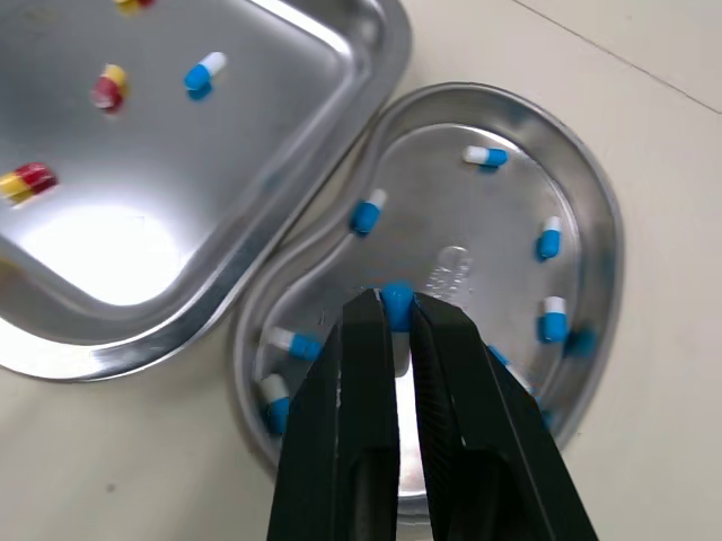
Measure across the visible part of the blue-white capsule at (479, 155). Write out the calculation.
Physical size ≈ 2.0 cm
Edges: (463, 154), (507, 159)
Size in pixels = √((507 - 463)² + (159 - 154)²) = 44 px
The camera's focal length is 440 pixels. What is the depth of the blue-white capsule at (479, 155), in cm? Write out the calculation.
Depth = focal length × physical size / size in pixels = 440 × 2.0 / 44 = 20.0 cm
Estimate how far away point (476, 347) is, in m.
0.075
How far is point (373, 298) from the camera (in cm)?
9.4
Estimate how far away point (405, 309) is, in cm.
10.8
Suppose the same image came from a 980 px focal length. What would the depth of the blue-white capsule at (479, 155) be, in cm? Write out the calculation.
Depth = focal length × physical size / size in pixels = 980 × 2.0 / 44 = 44.5 cm
